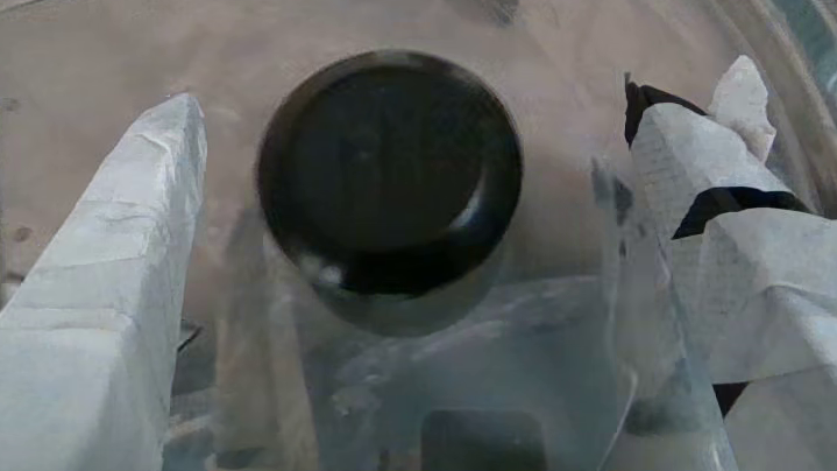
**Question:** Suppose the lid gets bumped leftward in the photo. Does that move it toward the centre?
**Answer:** No

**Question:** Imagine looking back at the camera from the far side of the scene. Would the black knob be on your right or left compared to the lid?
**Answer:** Left

